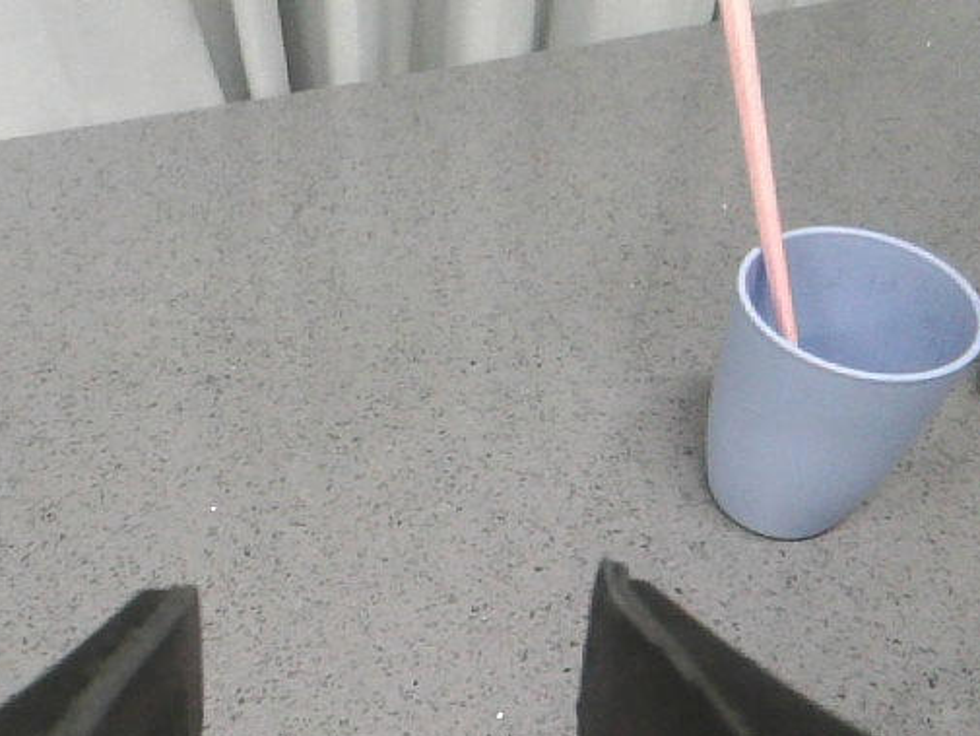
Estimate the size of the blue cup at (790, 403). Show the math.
True size ≈ 11.7 cm
Edges: (718, 503), (907, 242)
Size in the image = √((907 − 718)² + (503 − 242)²) = 322 px
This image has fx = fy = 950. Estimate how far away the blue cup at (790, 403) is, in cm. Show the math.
Distance = focal length × true size ÷ size in the image = 950 × 11.7 ÷ 322 = 34.5 cm
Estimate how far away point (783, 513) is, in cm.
36.4
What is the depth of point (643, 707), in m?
0.099
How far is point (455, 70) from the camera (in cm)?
64.4
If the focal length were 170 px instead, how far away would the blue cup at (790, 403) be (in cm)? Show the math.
Distance = focal length × true size ÷ size in the image = 170 × 11.7 ÷ 322 = 6.2 cm
